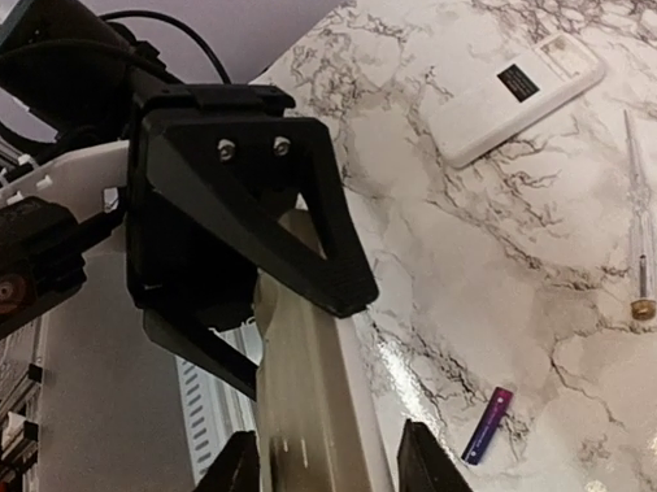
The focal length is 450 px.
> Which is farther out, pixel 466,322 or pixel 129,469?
pixel 129,469
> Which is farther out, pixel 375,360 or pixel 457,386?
pixel 375,360
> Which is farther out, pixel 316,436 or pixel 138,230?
pixel 138,230
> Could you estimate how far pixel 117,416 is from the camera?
Estimated at 43.4 centimetres.
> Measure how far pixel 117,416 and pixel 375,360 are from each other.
Straight line: 32.5 centimetres.
